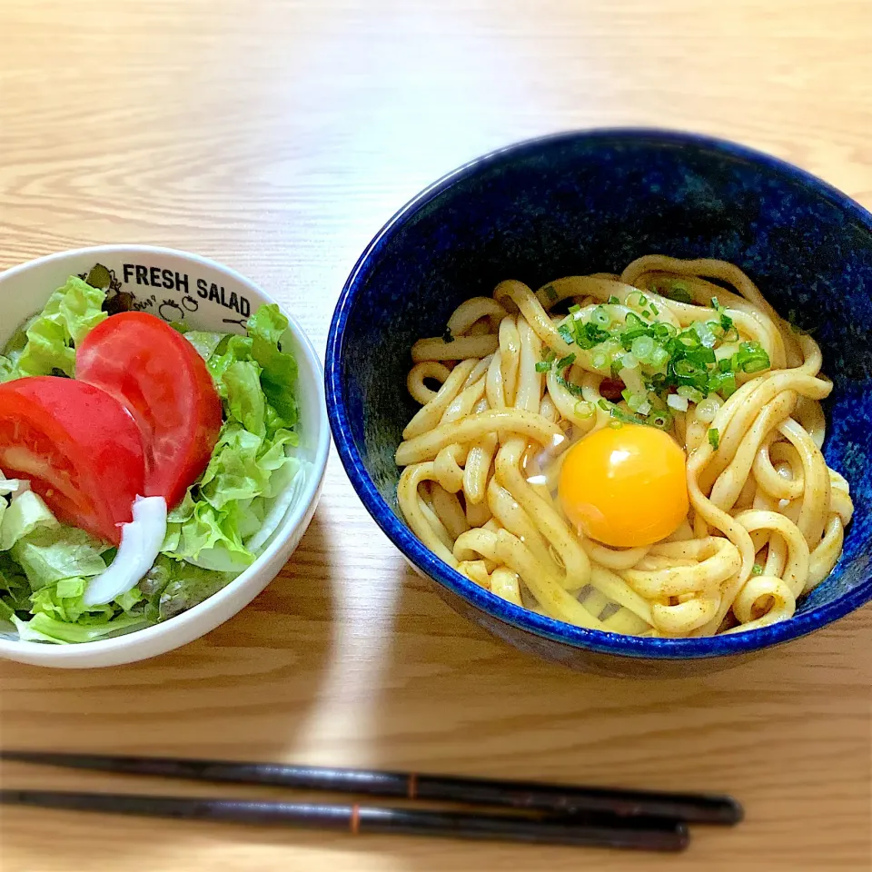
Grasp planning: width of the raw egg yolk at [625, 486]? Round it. 4 centimeters
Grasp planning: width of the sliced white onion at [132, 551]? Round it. 1 centimeter
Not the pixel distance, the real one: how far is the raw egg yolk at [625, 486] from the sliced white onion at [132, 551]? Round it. 15 centimeters
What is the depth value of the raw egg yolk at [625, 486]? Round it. 38 centimeters
